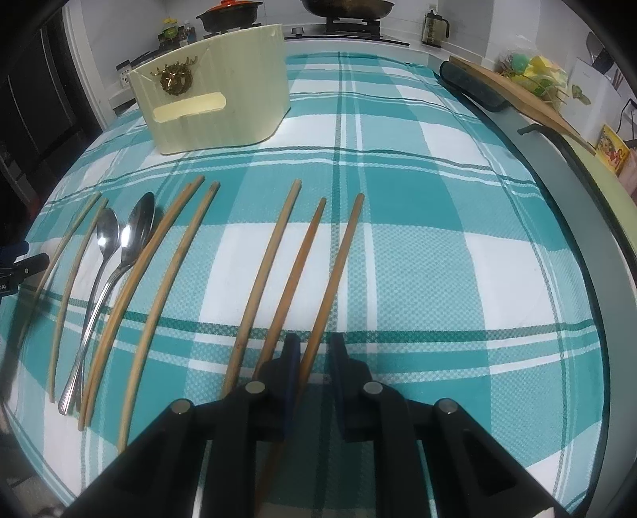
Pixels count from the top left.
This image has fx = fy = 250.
[INFO] depth of the spot at column 383, row 134: 22 centimeters.
[INFO] spatial distance the spot at column 146, row 148 to the spot at column 219, row 377: 33 centimeters.
[INFO] the spot at column 395, row 293 depth from viewpoint: 14 centimeters.
[INFO] the spot at column 219, row 247 z-depth: 16 centimeters.
[INFO] viewer distance to the spot at column 219, row 377: 12 centimeters.
[INFO] direct distance the spot at column 218, row 264–the spot at column 395, row 293: 11 centimeters.
[INFO] depth of the spot at column 218, row 264: 15 centimeters.
[INFO] the spot at column 296, row 273 depth estimate: 15 centimeters.
